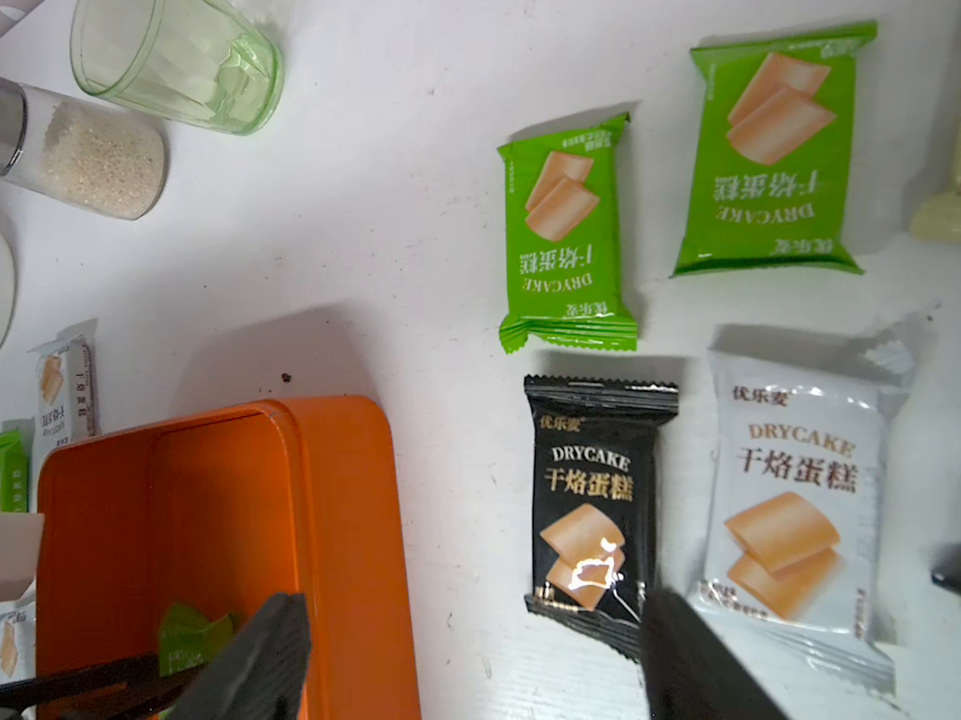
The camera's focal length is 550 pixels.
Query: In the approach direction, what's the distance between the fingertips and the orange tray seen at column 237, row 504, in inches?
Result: Roughly 6.0 inches.
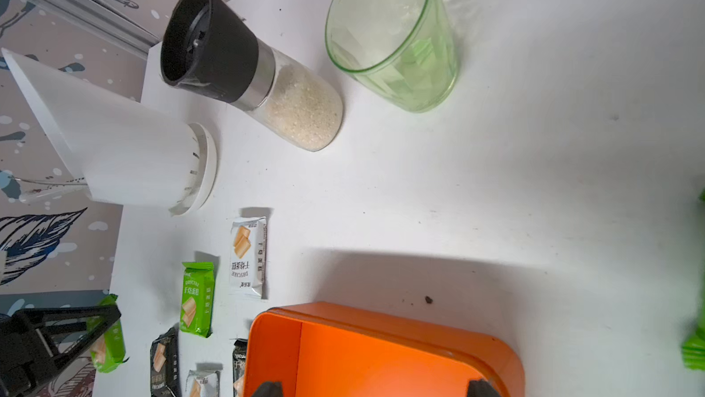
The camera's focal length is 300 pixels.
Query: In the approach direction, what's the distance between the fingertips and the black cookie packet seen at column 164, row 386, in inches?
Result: Roughly 7.0 inches.
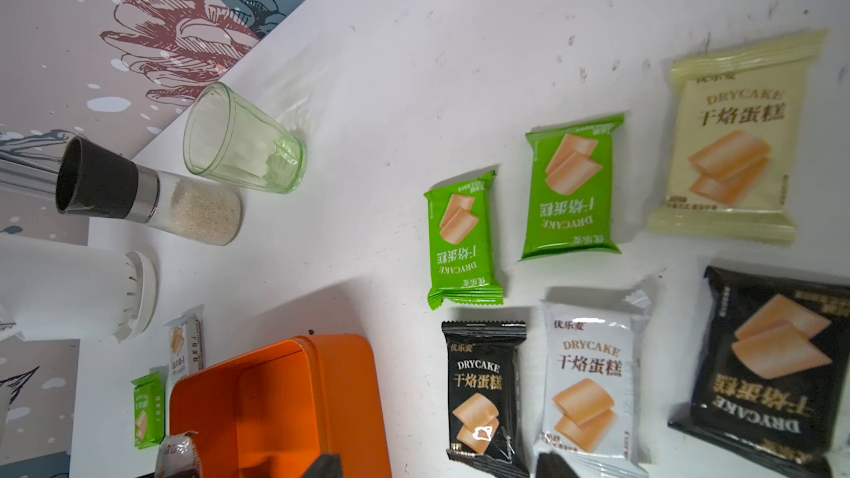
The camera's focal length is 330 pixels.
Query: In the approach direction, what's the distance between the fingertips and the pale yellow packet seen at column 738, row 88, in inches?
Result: Roughly 4.5 inches.
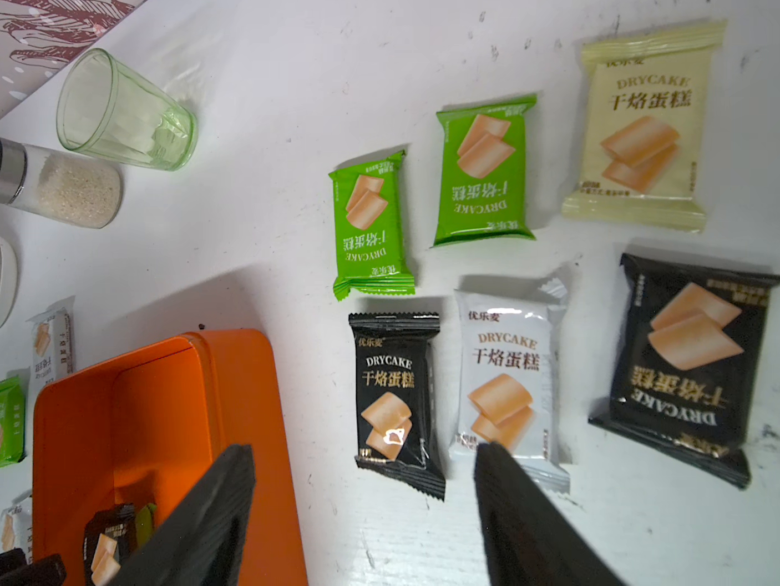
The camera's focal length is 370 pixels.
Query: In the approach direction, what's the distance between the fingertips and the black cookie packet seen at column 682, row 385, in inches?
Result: Roughly 2.0 inches.
